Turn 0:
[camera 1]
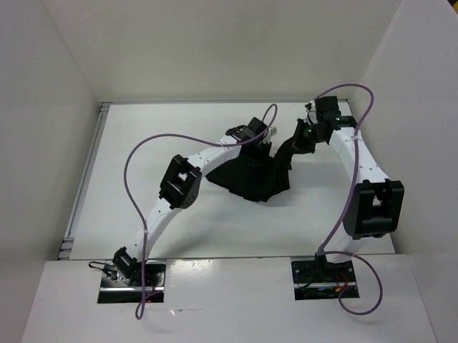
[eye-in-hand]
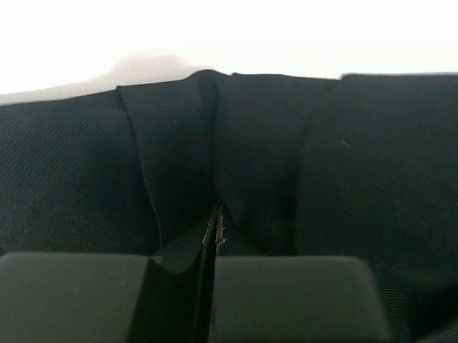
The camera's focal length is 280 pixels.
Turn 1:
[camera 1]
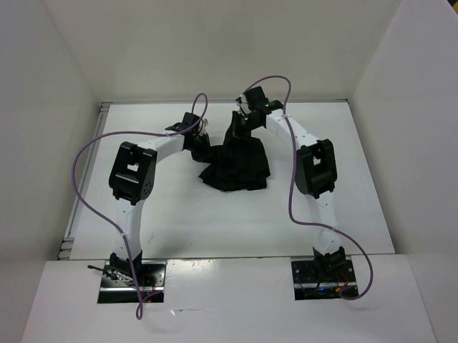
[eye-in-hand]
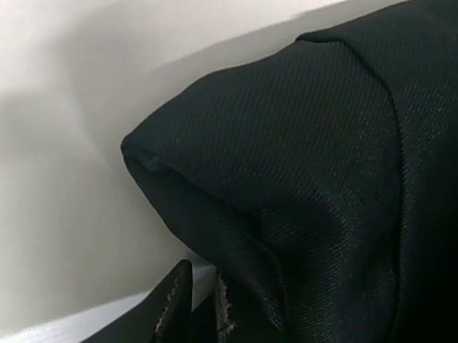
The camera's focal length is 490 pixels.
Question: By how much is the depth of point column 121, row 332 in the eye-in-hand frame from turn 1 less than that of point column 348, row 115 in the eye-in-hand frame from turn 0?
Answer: 1.3 inches

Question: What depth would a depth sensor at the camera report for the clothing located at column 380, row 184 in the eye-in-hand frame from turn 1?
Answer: 4.7 inches

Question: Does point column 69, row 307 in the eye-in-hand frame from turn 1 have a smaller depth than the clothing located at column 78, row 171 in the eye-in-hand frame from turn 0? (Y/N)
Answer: N

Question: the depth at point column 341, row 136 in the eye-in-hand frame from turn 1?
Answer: 4.5 inches

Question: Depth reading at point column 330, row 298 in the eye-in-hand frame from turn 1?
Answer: 4.6 inches

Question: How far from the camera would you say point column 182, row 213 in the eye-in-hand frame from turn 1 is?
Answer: 4.8 inches

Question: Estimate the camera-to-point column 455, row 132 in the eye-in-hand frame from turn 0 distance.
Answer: 4.6 inches

